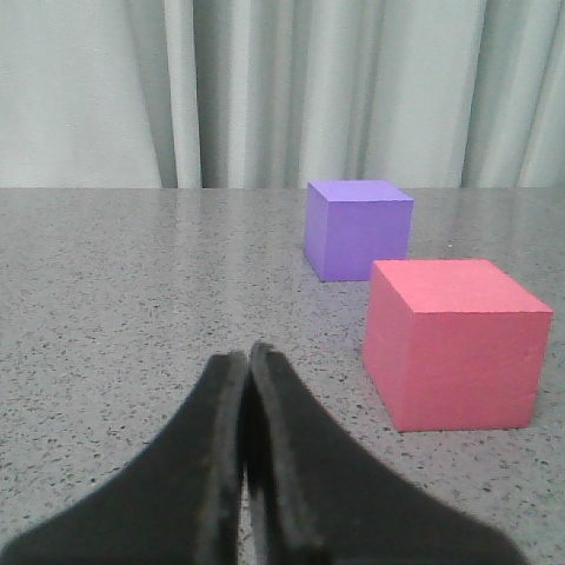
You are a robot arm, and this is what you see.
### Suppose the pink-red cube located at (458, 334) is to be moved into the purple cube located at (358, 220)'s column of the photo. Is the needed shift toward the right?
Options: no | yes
no

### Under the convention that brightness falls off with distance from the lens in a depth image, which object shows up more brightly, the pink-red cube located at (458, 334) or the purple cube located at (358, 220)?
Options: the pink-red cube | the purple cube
the pink-red cube

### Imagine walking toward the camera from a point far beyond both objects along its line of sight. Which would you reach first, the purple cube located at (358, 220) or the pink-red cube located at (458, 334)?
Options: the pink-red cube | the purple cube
the purple cube

